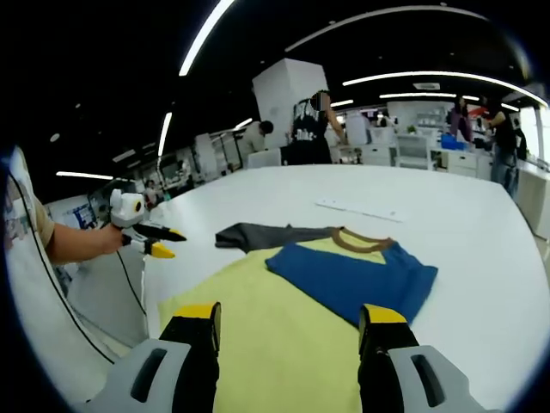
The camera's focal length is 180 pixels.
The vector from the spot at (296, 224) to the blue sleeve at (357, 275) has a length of 24.9 centimetres.
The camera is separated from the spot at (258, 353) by 18.3 centimetres.
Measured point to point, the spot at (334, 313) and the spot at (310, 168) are 111.0 centimetres apart.
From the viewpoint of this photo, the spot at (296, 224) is 48.9 centimetres away.
